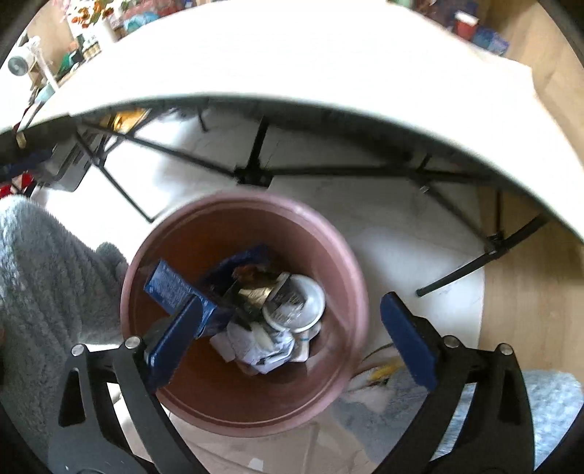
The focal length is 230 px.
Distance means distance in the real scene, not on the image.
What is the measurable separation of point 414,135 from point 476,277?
72.0 centimetres

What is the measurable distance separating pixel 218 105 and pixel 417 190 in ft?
2.354

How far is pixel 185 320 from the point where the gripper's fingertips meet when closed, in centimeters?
6.4

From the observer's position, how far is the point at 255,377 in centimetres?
31.1

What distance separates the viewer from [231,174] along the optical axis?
0.290m

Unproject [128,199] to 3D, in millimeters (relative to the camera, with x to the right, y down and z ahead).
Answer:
(-448, -94, 491)

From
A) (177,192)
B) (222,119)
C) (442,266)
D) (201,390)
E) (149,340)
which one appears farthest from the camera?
(222,119)

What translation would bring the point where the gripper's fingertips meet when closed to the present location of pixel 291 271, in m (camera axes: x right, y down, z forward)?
(-0.004, 0.019, 0.206)

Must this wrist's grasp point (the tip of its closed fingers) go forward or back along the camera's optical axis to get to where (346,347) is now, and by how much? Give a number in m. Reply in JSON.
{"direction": "forward", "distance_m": 0.062}

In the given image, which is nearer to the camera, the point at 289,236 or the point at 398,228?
the point at 289,236

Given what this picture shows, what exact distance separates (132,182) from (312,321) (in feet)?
2.701

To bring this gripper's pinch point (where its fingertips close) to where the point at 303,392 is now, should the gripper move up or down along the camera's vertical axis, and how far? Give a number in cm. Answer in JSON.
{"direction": "down", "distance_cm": 14.4}

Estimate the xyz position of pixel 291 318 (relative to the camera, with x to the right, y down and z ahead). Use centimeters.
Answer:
(-0.2, 11.7, 29.7)

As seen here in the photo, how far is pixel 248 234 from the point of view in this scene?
0.975 ft

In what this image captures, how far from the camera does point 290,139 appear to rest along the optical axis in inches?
28.09

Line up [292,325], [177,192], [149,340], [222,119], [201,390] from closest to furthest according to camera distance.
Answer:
[149,340] → [201,390] → [292,325] → [177,192] → [222,119]

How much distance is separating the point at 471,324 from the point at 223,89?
76.3 centimetres

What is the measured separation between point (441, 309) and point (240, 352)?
53.8 cm

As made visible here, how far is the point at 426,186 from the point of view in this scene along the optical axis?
0.657ft

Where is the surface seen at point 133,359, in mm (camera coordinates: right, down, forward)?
(-56, 44, 55)

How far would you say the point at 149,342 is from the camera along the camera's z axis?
6.6cm

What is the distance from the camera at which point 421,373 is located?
0.210 ft

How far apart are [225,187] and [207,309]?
0.536 meters

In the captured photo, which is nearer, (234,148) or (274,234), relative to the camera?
(274,234)

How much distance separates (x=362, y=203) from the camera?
2.081ft

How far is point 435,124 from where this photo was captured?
0.076 m

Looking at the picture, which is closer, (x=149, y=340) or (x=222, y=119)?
(x=149, y=340)
